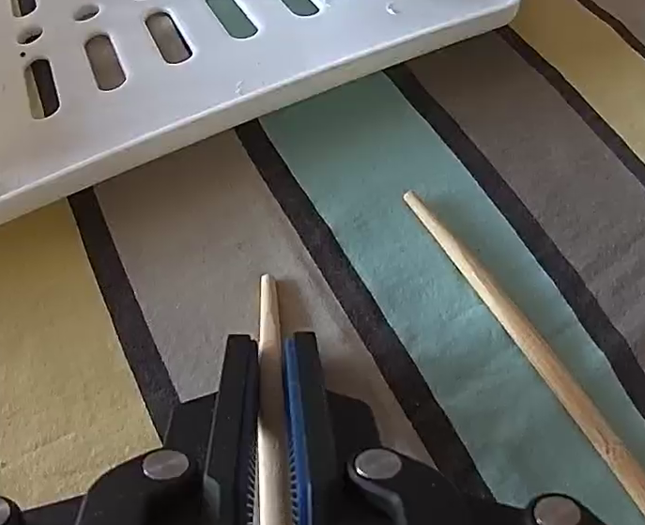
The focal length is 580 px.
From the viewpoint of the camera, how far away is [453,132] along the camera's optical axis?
166 mm

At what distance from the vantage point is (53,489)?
11.4 cm

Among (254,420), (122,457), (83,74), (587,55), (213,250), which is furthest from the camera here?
(587,55)

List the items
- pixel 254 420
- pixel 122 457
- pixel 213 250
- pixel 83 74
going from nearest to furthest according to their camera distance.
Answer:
1. pixel 254 420
2. pixel 122 457
3. pixel 213 250
4. pixel 83 74

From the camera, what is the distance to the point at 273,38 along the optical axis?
0.170 m

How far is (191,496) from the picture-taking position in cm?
7.7

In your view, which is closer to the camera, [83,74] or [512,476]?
[512,476]

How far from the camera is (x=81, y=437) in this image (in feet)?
0.396

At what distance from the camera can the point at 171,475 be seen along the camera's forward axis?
0.253 ft

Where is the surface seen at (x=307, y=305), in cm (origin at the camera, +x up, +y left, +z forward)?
(-1.0, 0.4, 13.8)

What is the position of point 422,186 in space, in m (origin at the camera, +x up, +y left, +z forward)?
(0.020, -0.027, 0.156)

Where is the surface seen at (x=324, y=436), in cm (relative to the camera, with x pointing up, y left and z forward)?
(-2.8, -0.1, 9.1)

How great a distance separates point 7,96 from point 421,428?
0.519ft

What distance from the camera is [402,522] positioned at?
0.072 m

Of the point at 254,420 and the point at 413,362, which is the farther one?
the point at 413,362

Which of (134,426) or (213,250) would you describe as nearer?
(134,426)

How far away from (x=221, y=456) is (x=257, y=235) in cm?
7.3

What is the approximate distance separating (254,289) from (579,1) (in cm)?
17.9

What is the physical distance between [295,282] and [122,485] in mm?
76

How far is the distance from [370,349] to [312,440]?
0.046 m

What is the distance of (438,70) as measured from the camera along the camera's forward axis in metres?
0.179

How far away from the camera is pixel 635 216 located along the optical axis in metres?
0.154
